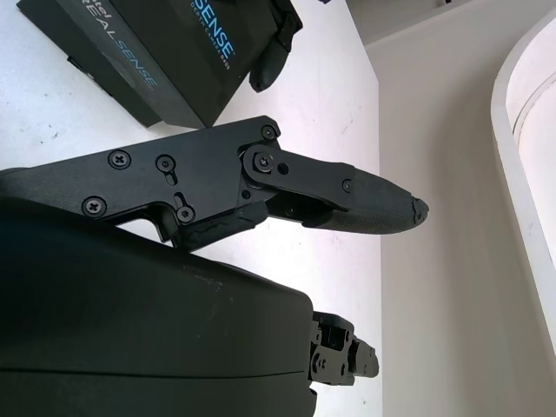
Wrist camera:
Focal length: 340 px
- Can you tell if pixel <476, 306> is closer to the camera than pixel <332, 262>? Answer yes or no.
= no
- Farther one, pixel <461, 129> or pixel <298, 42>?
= pixel <461, 129>
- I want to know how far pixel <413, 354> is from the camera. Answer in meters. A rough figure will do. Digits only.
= 0.57
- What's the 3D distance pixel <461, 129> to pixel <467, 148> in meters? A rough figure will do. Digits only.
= 0.06
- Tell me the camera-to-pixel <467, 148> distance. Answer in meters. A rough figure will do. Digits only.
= 0.70
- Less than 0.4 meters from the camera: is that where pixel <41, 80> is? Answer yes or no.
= yes
